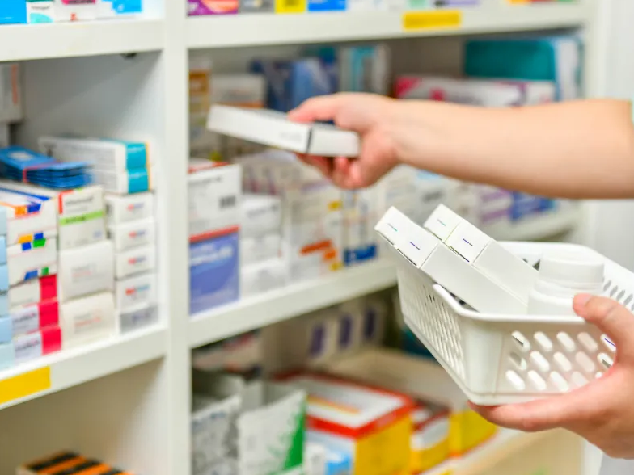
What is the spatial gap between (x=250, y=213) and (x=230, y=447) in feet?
1.08

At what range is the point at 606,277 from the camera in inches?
39.6

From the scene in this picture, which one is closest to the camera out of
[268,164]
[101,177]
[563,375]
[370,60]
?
[563,375]

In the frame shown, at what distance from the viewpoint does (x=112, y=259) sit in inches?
45.5

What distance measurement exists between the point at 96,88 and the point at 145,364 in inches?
14.0

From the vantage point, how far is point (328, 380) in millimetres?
1779

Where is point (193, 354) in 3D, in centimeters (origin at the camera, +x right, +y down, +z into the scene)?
(-21, 20, 170)

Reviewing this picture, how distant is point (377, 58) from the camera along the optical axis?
5.72 feet

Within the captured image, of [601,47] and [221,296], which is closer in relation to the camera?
[221,296]

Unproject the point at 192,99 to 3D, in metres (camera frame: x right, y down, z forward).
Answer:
(-0.18, -0.20, 1.43)

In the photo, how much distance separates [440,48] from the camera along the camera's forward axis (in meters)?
2.13

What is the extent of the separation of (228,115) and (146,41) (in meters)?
0.22

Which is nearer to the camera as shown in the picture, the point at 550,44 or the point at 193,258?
the point at 193,258

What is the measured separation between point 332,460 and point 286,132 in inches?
21.5

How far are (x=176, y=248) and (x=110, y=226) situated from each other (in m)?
0.09

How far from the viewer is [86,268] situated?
44.4 inches

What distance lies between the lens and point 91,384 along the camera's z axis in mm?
1324

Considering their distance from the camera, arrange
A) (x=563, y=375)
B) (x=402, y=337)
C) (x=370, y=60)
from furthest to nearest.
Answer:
(x=402, y=337) → (x=370, y=60) → (x=563, y=375)

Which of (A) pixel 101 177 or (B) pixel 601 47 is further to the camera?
(B) pixel 601 47

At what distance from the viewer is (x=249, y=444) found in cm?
139

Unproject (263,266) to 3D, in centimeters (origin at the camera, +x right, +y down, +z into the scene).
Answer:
(-8, 4, 138)

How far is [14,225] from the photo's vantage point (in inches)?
40.9

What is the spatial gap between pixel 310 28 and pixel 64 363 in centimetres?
57
